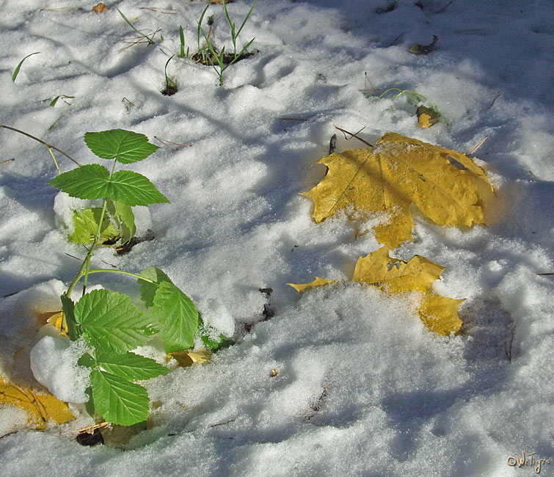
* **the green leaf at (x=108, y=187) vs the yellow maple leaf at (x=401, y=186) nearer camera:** green leaf
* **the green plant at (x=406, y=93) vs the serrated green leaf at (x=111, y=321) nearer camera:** serrated green leaf
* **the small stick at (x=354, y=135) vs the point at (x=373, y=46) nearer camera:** small stick at (x=354, y=135)
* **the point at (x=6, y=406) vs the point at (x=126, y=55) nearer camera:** point at (x=6, y=406)
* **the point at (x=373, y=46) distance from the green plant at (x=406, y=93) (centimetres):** 10.1
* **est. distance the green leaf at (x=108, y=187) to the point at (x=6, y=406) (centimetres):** 17.3
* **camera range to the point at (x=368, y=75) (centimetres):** 79.2
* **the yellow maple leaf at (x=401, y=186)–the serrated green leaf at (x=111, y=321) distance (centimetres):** 28.1
